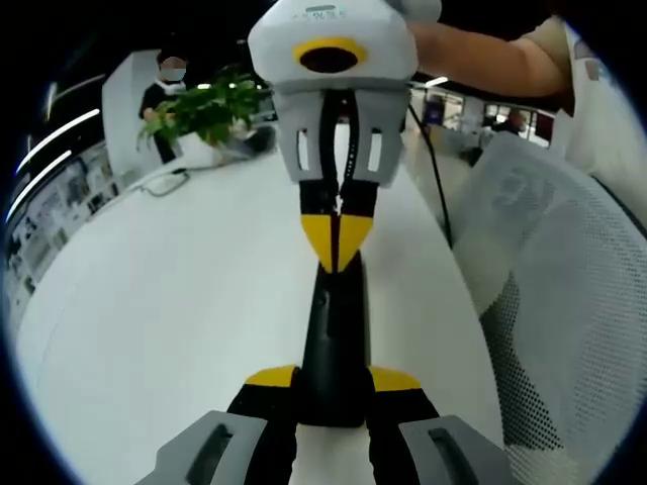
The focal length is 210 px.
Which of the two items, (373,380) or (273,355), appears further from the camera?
(273,355)

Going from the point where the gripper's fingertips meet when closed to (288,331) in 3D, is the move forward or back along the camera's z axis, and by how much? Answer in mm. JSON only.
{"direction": "forward", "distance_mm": 23}

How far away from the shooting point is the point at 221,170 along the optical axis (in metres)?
0.49

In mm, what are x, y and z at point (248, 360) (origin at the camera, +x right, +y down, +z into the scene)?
(-59, 68, 129)

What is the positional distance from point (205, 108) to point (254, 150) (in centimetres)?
21.3

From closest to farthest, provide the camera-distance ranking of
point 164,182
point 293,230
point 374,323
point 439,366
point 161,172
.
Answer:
point 439,366
point 374,323
point 293,230
point 164,182
point 161,172

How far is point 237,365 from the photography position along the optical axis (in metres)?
0.12

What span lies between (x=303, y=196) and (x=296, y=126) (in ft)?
0.15

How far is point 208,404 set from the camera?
3.93 inches

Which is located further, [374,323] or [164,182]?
[164,182]

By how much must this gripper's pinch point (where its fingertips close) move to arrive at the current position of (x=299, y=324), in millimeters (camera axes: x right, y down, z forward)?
(-23, -4, 27)

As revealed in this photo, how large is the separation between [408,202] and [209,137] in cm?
55.7

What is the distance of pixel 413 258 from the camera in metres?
0.21

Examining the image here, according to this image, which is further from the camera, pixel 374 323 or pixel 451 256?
pixel 451 256

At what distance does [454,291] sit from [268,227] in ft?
0.71

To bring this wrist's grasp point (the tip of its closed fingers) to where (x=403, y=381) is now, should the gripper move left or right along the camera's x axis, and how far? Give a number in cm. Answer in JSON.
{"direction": "right", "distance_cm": 3.4}

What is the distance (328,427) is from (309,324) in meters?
0.07

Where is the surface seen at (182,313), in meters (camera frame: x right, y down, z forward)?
(-0.136, 0.047, 0.154)

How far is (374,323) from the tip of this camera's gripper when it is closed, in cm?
4.2

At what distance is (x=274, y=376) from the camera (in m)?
0.09

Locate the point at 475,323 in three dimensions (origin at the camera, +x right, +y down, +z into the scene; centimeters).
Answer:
(11.7, 5.1, 14.3)

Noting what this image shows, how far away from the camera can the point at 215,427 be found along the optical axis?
0.05 m

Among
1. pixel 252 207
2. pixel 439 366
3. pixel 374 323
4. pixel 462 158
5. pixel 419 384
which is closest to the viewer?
pixel 419 384

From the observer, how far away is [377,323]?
0.15 meters

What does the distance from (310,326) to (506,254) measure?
273mm

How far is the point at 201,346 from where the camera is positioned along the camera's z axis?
0.436ft

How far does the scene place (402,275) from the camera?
0.616 ft
